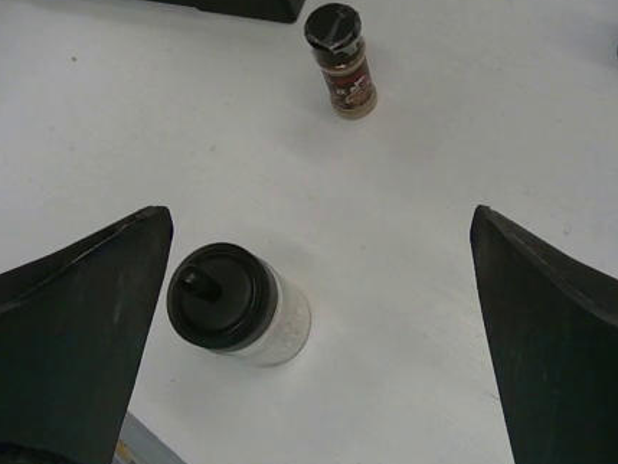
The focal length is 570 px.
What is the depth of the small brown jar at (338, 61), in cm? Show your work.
Real span ≈ 3.3 cm
Edge pixels: (321, 65), (364, 56)
Span in the image = √((364 - 321)² + (65 - 56)²) = 44 px
Distance from the camera = focal length · real span / span in the image = 570 · 3.3 / 44 = 42.8 cm
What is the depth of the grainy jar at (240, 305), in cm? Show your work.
Real span ≈ 5.6 cm
Edge pixels: (221, 353), (259, 260)
Span in the image = √((259 - 221)² + (353 - 260)²) = 100 px
Distance from the camera = focal length · real span / span in the image = 570 · 5.6 / 100 = 31.9 cm
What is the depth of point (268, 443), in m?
0.391
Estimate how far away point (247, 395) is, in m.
0.406
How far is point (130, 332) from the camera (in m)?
0.123
